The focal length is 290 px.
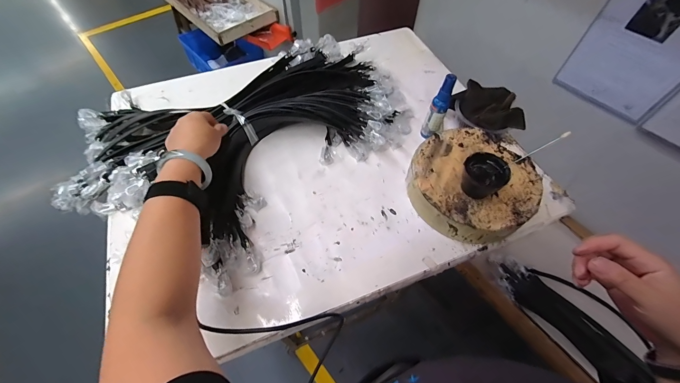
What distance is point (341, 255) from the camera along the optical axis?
455 millimetres

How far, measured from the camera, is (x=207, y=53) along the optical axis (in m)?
2.241

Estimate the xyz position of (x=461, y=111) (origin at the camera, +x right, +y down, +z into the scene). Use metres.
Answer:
(0.224, -0.146, 0.539)

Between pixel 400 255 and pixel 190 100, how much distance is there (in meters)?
0.533

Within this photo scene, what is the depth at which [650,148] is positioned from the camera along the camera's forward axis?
67.1 centimetres

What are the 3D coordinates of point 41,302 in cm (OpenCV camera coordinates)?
(-153.9, 57.4, 151.3)

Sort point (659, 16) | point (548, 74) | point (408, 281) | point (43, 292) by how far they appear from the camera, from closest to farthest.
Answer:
point (408, 281)
point (659, 16)
point (548, 74)
point (43, 292)

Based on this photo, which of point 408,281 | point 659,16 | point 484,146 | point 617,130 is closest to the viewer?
point 408,281

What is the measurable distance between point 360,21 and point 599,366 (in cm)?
128.2

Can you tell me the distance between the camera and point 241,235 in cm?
44.9

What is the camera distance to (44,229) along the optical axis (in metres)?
1.764

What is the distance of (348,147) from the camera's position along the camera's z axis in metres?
0.556

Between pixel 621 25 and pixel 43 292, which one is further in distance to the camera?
pixel 43 292

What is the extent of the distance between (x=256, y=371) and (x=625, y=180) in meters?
1.290

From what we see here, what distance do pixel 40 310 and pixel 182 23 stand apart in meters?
2.041

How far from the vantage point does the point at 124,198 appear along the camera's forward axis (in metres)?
0.476

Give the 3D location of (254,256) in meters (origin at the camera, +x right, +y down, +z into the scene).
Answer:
(-0.128, 0.098, 0.441)

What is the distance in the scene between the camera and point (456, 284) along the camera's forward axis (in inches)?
50.40

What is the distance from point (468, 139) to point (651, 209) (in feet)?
1.985

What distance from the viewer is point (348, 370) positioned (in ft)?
4.076

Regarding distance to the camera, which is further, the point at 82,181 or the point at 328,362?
the point at 328,362

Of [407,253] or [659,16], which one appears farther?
[659,16]

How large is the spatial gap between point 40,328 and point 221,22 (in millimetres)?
1828
